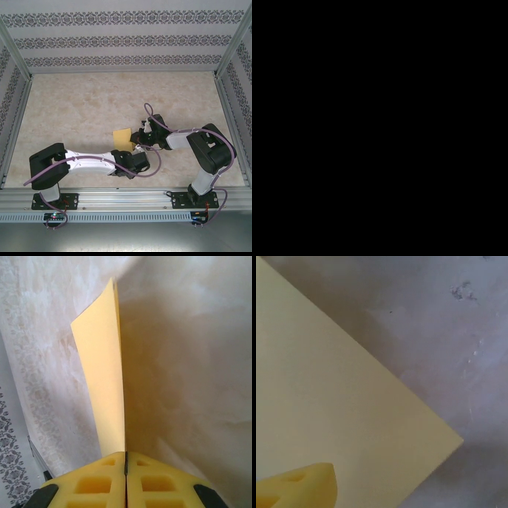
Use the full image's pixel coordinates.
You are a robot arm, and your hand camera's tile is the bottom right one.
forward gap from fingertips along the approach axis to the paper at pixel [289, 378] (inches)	1.0
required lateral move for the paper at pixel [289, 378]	left
